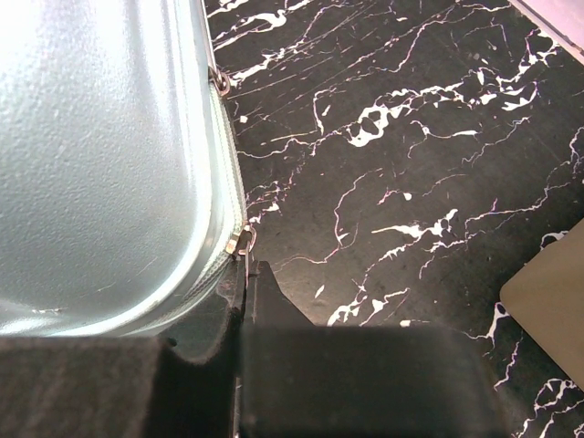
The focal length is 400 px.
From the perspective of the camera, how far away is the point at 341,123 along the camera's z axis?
30.8 centimetres

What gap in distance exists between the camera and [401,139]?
0.306 m

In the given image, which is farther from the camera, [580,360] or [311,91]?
[311,91]

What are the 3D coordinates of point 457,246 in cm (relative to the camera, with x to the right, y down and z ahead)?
(11.5, 1.9, 28.1)

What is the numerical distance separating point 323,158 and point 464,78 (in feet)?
0.450

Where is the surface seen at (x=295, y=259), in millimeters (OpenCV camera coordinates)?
(2, 28, 273)

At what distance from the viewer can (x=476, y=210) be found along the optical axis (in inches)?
11.45

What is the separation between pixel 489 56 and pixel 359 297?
23.2cm

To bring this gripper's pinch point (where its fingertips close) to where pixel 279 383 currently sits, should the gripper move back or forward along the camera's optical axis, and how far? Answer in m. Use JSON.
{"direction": "back", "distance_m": 0.116}

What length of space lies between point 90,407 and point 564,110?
0.384 meters

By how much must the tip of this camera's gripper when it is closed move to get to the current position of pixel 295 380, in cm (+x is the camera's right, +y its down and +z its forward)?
(1.6, -0.6, -11.7)

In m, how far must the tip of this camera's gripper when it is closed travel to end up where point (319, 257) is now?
0.131

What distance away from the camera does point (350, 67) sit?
32.6 centimetres

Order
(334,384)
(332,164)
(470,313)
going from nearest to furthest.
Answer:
(334,384), (470,313), (332,164)

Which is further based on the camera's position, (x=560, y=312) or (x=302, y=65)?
(x=302, y=65)

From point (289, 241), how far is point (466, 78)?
0.198 m

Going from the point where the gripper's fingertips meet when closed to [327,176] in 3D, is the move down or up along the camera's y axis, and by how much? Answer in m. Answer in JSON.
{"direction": "up", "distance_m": 0.050}

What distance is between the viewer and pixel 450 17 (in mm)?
346

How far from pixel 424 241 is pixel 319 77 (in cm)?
15.3

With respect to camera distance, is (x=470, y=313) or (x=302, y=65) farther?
(x=302, y=65)

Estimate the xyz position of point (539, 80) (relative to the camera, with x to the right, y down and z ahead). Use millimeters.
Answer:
(200, -112, 329)

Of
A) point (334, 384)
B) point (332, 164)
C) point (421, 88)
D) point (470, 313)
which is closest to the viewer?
point (334, 384)

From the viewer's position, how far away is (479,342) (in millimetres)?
261

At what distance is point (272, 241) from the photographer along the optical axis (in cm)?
27.6

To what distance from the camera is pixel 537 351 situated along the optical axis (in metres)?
0.261

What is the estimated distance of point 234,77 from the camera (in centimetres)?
31.7

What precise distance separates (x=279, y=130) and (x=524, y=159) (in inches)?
7.31
